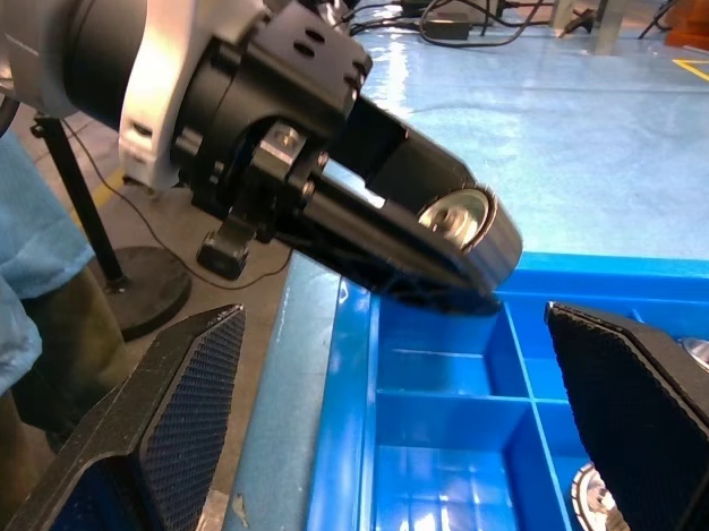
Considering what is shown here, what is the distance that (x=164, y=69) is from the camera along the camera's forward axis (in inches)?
4.16

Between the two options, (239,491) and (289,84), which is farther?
(239,491)

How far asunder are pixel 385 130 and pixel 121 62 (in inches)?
3.42

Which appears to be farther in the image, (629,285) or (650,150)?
(650,150)

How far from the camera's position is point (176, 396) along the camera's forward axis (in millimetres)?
67

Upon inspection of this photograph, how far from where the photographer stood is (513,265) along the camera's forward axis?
0.493ft

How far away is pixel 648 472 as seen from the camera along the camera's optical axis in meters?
0.07

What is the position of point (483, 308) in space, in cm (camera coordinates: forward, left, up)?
(15.2, -4.4, -1.5)

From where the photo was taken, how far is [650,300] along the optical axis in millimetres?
189

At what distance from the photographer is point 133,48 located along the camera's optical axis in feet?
0.36

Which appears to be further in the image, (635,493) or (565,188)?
(565,188)

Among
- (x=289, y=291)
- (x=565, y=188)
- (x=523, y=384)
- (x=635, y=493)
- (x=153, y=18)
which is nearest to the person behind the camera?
(x=635, y=493)

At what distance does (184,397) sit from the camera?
70 millimetres

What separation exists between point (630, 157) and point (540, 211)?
15.6cm

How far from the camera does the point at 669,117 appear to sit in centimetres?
51.0

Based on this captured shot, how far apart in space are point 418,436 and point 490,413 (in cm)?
3.1

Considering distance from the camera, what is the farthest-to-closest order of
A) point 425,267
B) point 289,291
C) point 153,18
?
point 289,291 → point 425,267 → point 153,18

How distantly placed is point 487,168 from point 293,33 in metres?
0.32

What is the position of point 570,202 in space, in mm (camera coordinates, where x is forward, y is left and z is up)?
(365, -176, 52)

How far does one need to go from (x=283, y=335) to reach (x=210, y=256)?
12.6 cm

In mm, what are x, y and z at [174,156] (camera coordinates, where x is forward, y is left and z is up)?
(117, 47, 29)

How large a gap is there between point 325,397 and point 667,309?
0.504ft

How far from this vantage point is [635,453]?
0.07 metres
